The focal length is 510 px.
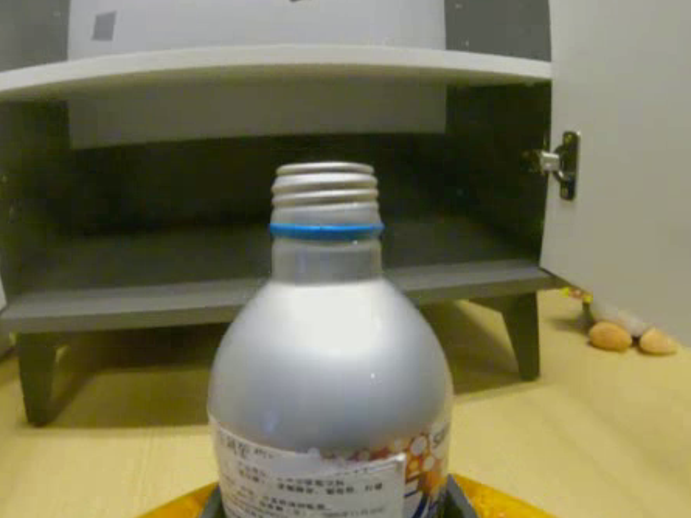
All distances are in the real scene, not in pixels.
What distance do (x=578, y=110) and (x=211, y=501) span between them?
358mm

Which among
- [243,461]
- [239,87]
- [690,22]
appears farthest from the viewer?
[239,87]

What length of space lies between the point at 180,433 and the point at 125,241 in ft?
0.743

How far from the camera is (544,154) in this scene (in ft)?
1.155

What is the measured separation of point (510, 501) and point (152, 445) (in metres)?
0.310

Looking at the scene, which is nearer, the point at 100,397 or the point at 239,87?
the point at 100,397

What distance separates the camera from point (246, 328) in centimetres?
10.5

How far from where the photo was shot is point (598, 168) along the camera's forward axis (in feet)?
1.024

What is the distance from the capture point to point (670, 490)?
26.3 cm

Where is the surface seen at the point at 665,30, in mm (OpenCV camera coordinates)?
(196, -161, 227)

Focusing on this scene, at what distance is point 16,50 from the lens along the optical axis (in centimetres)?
34.5

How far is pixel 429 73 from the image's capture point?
37.3cm

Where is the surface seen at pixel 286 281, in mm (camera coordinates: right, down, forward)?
(-13, 5, 106)

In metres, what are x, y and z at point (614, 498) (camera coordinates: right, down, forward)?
(0.185, 0.186, 0.268)

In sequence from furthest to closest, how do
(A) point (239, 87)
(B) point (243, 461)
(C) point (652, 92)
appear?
(A) point (239, 87)
(C) point (652, 92)
(B) point (243, 461)

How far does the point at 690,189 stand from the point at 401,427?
25.0 cm

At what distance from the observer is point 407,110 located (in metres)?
0.563

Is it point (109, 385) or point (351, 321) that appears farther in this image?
point (109, 385)

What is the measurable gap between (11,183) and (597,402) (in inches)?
21.21

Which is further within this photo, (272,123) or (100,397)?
(272,123)

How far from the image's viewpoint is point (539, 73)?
34.8 centimetres

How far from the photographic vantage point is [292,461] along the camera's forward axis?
0.298 feet

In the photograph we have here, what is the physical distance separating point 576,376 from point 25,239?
1.711ft
